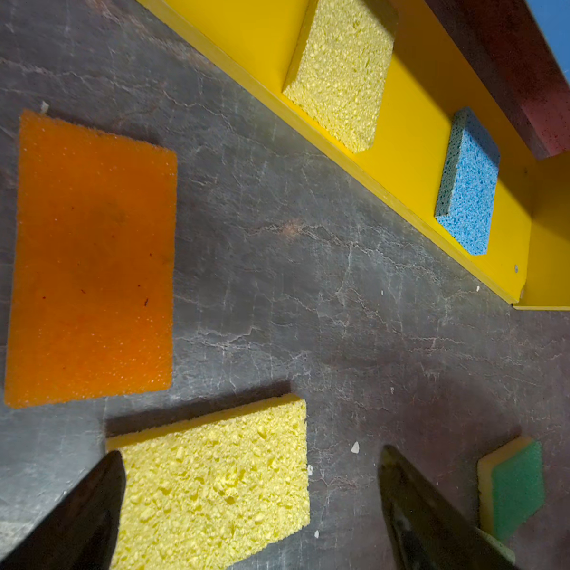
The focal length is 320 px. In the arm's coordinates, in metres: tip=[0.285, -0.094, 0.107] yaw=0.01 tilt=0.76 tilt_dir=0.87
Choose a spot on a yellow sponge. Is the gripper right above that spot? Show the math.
Yellow sponge: at (215, 471)
Where the gripper would land: (158, 392)
Gap right in the picture: about 0.029 m
Gap up in the picture: about -0.041 m
Picture right, in the arm's axes = (cos(yaw), sin(yaw)) = (cos(0.01), sin(0.01)) = (1.000, 0.010)
Picture up, in the arm's axes = (-sin(yaw), cos(yaw)) = (-0.010, 1.000)
Move = gap right * picture right + gap up * picture up = 0.029 * (1.000, 0.010) + (-0.041) * (-0.010, 1.000) = (0.029, -0.041) m
Goal = tip + move = (0.285, -0.094) + (0.029, -0.041) = (0.314, -0.135) m
Length of the move = sqrt(0.029^2 + (-0.041)^2) = 0.050 m
Lined up (within 0.02 m)? 0.050 >= 0.02, so no
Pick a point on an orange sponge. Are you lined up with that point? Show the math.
Orange sponge: at (95, 250)
Where the gripper would land: (158, 392)
Gap right in the picture: about -0.036 m
Gap up in the picture: about 0.067 m
Picture right, in the arm's axes = (cos(yaw), sin(yaw)) = (cos(0.01), sin(0.01)) = (1.000, 0.010)
Picture up, in the arm's axes = (-sin(yaw), cos(yaw)) = (-0.010, 1.000)
Move = gap right * picture right + gap up * picture up = -0.036 * (1.000, 0.010) + 0.067 * (-0.010, 1.000) = (-0.037, 0.067) m
Goal = tip + move = (0.285, -0.094) + (-0.037, 0.067) = (0.248, -0.027) m
Length of the move = sqrt((-0.037)^2 + 0.067^2) = 0.077 m
Lined up (within 0.02 m)? 0.077 >= 0.02, so no
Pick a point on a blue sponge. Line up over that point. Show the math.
Blue sponge: at (471, 159)
Where the gripper would land: (158, 392)
Gap right in the picture: about 0.298 m
Gap up in the picture: about 0.182 m
Picture right, in the arm's axes = (cos(yaw), sin(yaw)) = (cos(0.01), sin(0.01)) = (1.000, 0.010)
Picture up, in the arm's axes = (-sin(yaw), cos(yaw)) = (-0.010, 1.000)
Move = gap right * picture right + gap up * picture up = 0.298 * (1.000, 0.010) + 0.182 * (-0.010, 1.000) = (0.296, 0.185) m
Goal = tip + move = (0.285, -0.094) + (0.296, 0.185) = (0.581, 0.091) m
Length of the move = sqrt(0.296^2 + 0.185^2) = 0.349 m
Already lined up (within 0.02 m)? 0.349 >= 0.02, so no
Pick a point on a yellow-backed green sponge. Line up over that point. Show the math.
Yellow-backed green sponge: at (509, 470)
Where the gripper would land: (158, 392)
Gap right in the picture: about 0.378 m
Gap up in the picture: about -0.121 m
Picture right, in the arm's axes = (cos(yaw), sin(yaw)) = (cos(0.01), sin(0.01)) = (1.000, 0.010)
Picture up, in the arm's axes = (-sin(yaw), cos(yaw)) = (-0.010, 1.000)
Move = gap right * picture right + gap up * picture up = 0.378 * (1.000, 0.010) + (-0.121) * (-0.010, 1.000) = (0.379, -0.117) m
Goal = tip + move = (0.285, -0.094) + (0.379, -0.117) = (0.664, -0.211) m
Length of the move = sqrt(0.379^2 + (-0.117)^2) = 0.397 m
Already lined up (within 0.02 m)? 0.397 >= 0.02, so no
